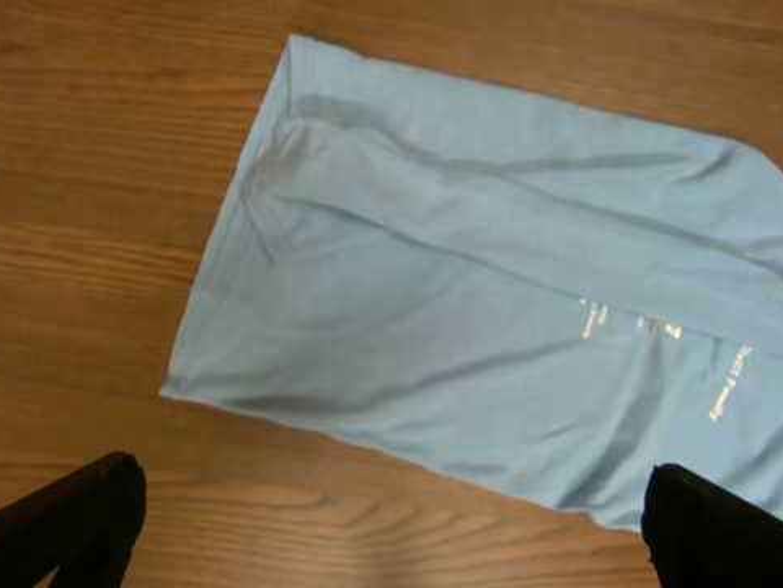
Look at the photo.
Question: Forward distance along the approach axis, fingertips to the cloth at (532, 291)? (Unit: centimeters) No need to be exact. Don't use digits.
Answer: Twenty-seven centimetres.

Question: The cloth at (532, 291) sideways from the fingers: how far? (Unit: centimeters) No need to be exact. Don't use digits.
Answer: Right: ten centimetres.

